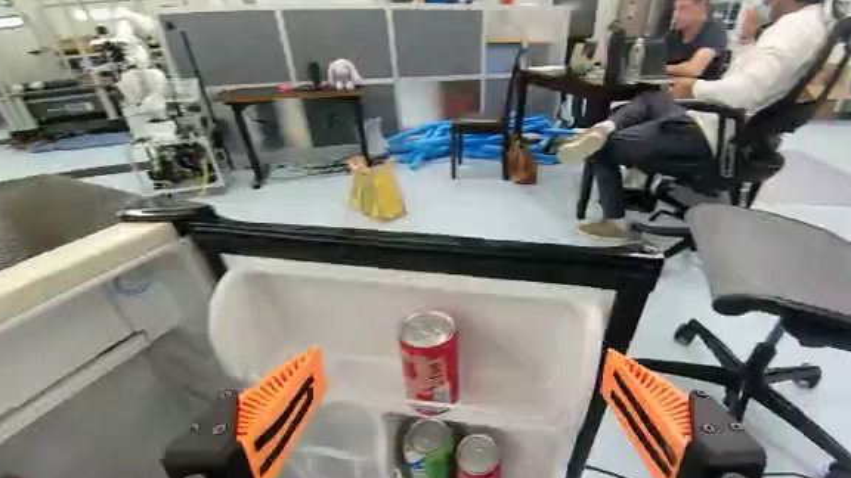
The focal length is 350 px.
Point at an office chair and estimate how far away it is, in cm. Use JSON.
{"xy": [804, 285], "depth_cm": 70.7}
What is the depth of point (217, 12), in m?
2.490
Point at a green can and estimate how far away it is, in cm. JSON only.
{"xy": [427, 459], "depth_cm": 43.3}
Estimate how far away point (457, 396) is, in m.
0.383
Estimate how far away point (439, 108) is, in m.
3.483
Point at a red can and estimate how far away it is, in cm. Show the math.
Location: (427, 357)
Endpoints: (401, 357), (458, 357)
Apparent size = 458 − 401 = 57 px
True size ≈ 5.6 cm
Depth = focal length × true size / apparent size = 350 × 5.6 / 57 = 34.4 cm
